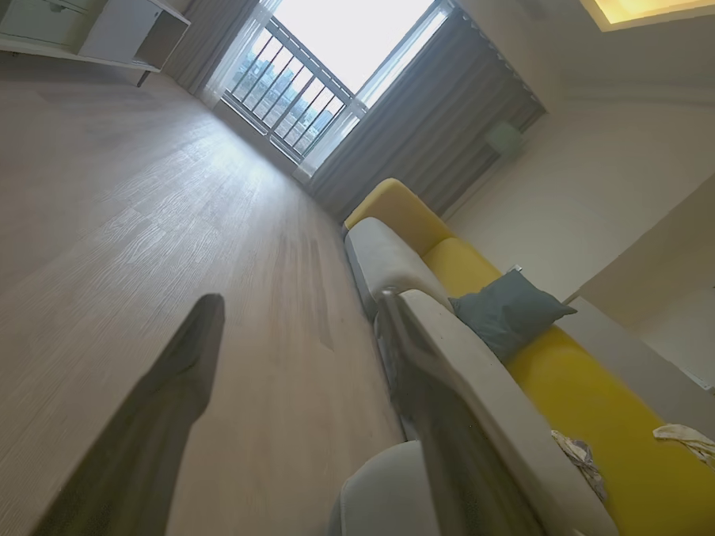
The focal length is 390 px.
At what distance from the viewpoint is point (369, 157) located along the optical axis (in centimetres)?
383.2

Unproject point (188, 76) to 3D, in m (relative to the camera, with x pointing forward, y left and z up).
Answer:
(3.177, 1.454, 1.659)

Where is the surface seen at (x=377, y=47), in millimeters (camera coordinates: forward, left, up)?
(3579, -179, 2039)

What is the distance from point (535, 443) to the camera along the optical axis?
3.906 ft

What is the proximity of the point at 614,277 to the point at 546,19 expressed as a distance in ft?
7.162

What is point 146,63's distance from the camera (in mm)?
2042

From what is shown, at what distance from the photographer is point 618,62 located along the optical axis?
302.1 cm

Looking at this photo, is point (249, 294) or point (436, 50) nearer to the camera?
point (249, 294)

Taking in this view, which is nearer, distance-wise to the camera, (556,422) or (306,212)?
(556,422)

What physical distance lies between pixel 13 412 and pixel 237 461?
0.418m

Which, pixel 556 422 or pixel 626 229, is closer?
pixel 556 422

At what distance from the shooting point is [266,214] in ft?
7.231

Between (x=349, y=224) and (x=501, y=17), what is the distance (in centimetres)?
221.9

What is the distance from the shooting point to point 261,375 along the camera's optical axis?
3.521ft

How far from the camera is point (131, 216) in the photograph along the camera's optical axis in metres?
1.166

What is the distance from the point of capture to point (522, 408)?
1399mm

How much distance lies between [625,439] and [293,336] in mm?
1201
